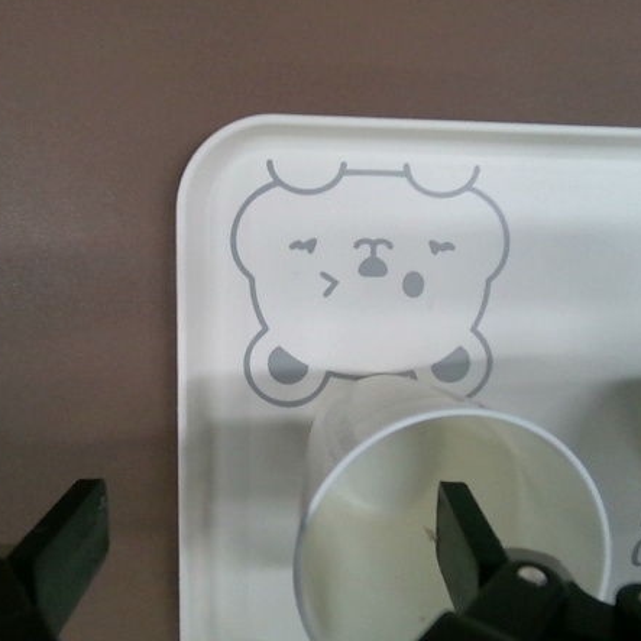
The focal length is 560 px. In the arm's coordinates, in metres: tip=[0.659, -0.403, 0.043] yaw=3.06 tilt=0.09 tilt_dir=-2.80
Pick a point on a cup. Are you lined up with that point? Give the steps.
Cup: pixel (365, 442)
Going straight down, the gripper lands at: (270, 459)
Offset right in the image ≈ 0.023 m
Offset up in the image ≈ 0.030 m
Image right, in the arm's axes = (cos(yaw), sin(yaw)) = (cos(3.06), sin(3.06)) = (-0.997, 0.082)
Image up, in the arm's axes = (-sin(yaw), cos(yaw)) = (-0.082, -0.997)
Move = offset right × image right + offset up × image up = 0.023 × (-0.997, 0.082) + 0.030 × (-0.082, -0.997) = (-0.025, -0.028) m
Goal = tip + move = (0.659, -0.403) + (-0.025, -0.028) = (0.634, -0.431) m
Length of the move = √((-0.025)² + (-0.028)²) = 0.038 m
Lined up (within 0.02 m)? 0.038 ≥ 0.02, so no
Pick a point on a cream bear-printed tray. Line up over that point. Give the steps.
Cream bear-printed tray: pixel (565, 275)
Going straight down, the gripper lands at: (270, 459)
Offset right in the image ≈ 0.114 m
Offset up in the image ≈ 0.068 m
Image right, in the arm's axes = (cos(yaw), sin(yaw)) = (cos(3.06), sin(3.06)) = (-0.997, 0.082)
Image up, in the arm's axes = (-sin(yaw), cos(yaw)) = (-0.082, -0.997)
Move = offset right × image right + offset up × image up = 0.114 × (-0.997, 0.082) + 0.068 × (-0.082, -0.997) = (-0.119, -0.058) m
Goal = tip + move = (0.659, -0.403) + (-0.119, -0.058) = (0.540, -0.461) m
Length of the move = √((-0.119)² + (-0.058)²) = 0.132 m
Lined up before the move (within 0.02 m)? 0.132 ≥ 0.02, so no
